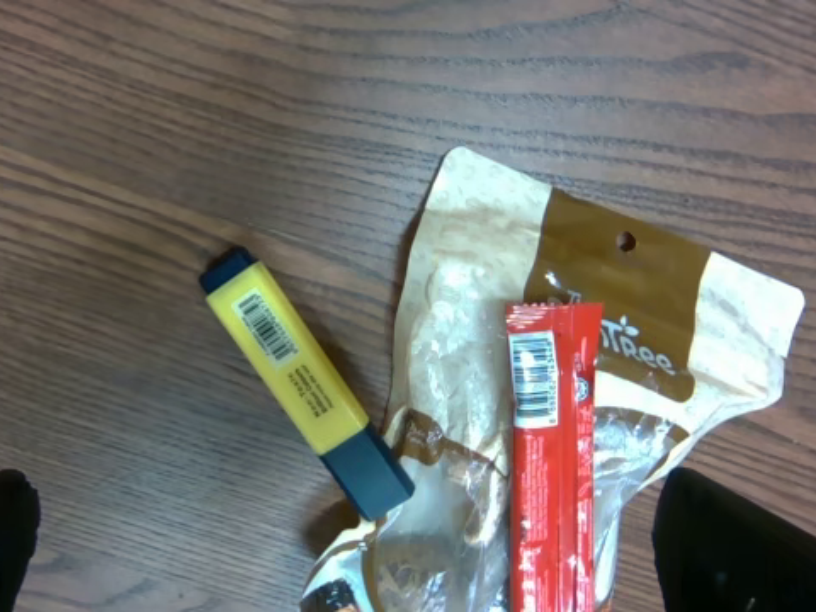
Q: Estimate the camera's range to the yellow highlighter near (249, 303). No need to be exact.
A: 8 in
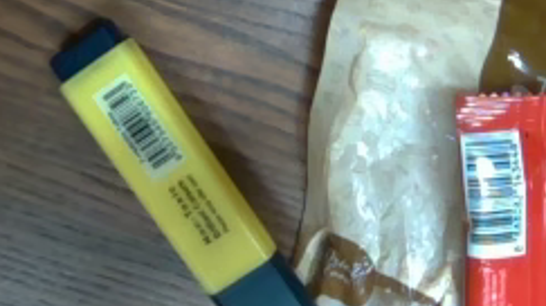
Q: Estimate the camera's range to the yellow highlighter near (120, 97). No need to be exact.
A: 8 in
